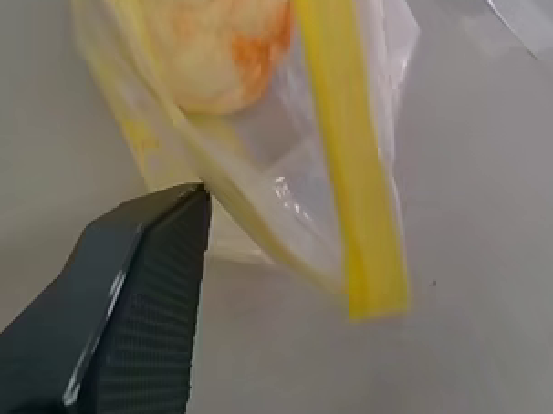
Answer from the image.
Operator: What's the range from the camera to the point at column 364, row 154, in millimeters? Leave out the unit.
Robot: 99
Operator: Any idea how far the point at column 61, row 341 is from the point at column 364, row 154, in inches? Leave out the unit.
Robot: 1.9
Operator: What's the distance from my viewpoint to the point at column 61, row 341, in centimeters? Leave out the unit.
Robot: 6.6
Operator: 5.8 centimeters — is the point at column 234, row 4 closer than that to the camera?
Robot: No
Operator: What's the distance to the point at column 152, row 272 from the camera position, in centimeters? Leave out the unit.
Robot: 7.9
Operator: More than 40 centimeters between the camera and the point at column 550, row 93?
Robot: No
